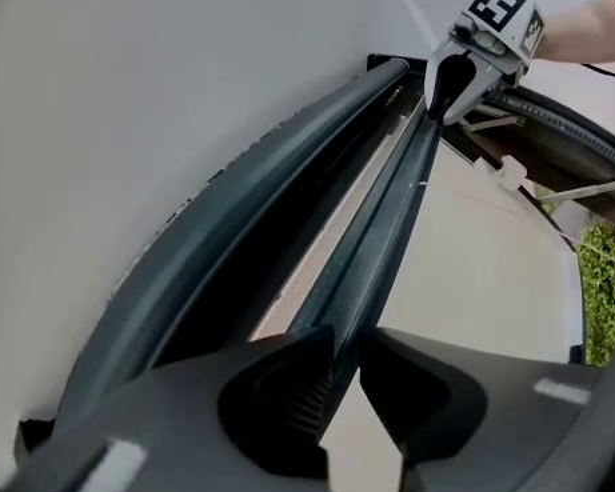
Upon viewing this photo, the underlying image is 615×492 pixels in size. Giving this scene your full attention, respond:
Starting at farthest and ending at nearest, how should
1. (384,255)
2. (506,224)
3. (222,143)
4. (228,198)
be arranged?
(506,224) → (222,143) → (228,198) → (384,255)

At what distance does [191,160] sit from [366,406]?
1.160 feet

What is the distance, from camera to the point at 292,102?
30.1 cm

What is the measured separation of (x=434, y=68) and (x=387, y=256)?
27.4 centimetres

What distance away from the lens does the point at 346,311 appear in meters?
0.118

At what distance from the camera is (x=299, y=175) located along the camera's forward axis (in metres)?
0.172

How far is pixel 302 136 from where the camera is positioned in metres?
0.178

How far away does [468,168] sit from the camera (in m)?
0.389

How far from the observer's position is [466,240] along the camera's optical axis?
12.02 inches

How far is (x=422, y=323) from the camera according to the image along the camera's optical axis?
24.5cm

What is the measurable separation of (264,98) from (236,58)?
0.239 feet

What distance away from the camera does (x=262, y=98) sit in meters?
0.252

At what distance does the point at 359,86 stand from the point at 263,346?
0.331 metres

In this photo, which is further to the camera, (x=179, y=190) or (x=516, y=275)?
(x=516, y=275)

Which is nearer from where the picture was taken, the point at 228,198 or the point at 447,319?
the point at 228,198

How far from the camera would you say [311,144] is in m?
0.179

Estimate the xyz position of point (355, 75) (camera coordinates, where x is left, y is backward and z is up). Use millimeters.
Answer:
(-105, -400, 435)

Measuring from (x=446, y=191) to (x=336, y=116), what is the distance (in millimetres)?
296

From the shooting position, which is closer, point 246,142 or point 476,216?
point 246,142

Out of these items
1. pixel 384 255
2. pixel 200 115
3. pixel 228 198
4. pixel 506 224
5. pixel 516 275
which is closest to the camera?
pixel 384 255

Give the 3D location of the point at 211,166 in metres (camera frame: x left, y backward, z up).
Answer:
(0.127, -0.243, 0.100)

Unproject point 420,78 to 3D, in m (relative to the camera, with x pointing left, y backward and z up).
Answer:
(-0.253, -0.334, 0.402)

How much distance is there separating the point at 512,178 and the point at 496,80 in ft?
1.057
